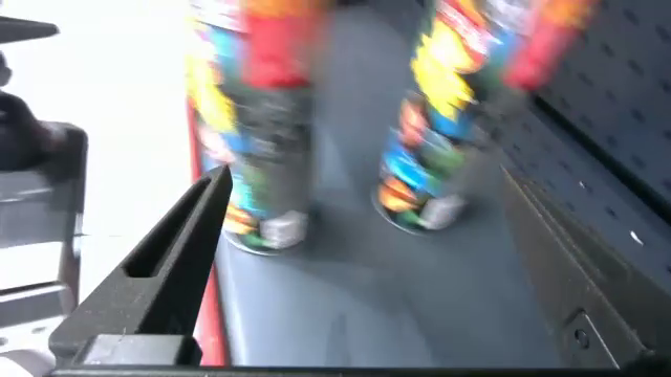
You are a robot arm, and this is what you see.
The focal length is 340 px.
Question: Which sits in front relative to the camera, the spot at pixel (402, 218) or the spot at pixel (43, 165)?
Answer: the spot at pixel (402, 218)

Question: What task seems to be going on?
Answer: The gripper seems to be picking up or placing colorful cans on a shelf.

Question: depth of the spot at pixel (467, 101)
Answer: approx. 0.176 m

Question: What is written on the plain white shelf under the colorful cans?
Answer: The surface under the colorful cans is dark grey rather than white, and no writing can be made out on it.

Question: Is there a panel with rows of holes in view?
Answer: Yes, a dark panel with rows of holes is on the right.

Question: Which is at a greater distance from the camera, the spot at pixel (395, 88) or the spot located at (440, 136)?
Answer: the spot at pixel (395, 88)

